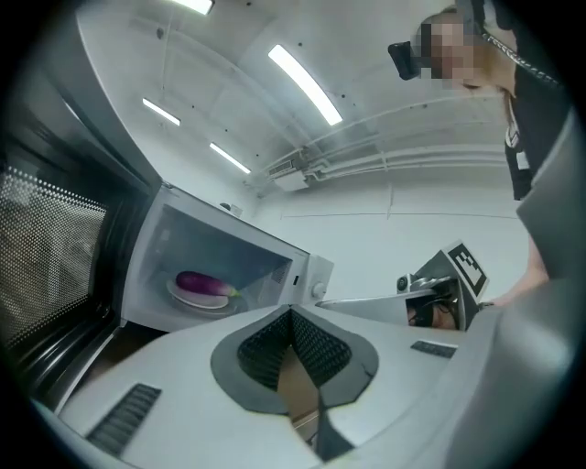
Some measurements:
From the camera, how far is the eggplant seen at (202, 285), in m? 0.281 m
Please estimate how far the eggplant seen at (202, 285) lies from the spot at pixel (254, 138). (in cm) 375.4 cm
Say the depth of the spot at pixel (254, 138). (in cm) 295.9 cm
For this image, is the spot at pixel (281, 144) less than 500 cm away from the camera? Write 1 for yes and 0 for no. 1
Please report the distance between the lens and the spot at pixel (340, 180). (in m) 2.844 m
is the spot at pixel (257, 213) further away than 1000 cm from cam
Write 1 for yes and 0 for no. 0
